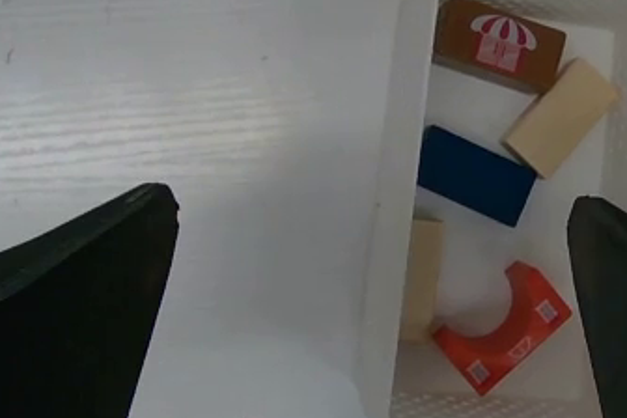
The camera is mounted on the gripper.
Q: Would a gripper entering from the right border of the photo reach the brown block at column 486, row 41 sooner than one entering from the left border?
A: Yes
Q: Measured horizontally, which is nearer the right border of the photo: the small pale block at column 560, row 118 or the blue block at column 461, row 172?
A: The small pale block
Q: Which should a helper touch first if told to work through the objects from left to right in this photo, the small pale block at column 560, row 118 or the blue block at column 461, row 172?
A: The blue block
Q: Treated as a south-up map, would the brown block at column 486, row 41 lie to the north of the blue block at column 461, row 172?
A: No
